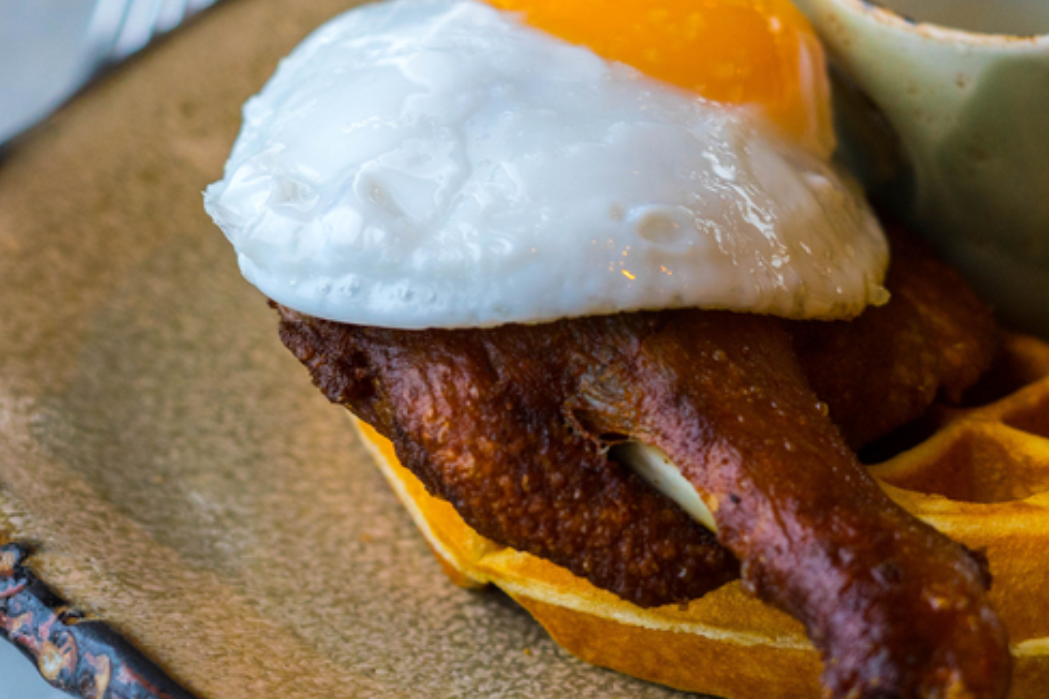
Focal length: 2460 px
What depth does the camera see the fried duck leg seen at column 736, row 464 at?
32.0 cm.

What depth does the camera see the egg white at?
33.4 cm.

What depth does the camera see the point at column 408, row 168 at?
33.9 cm.

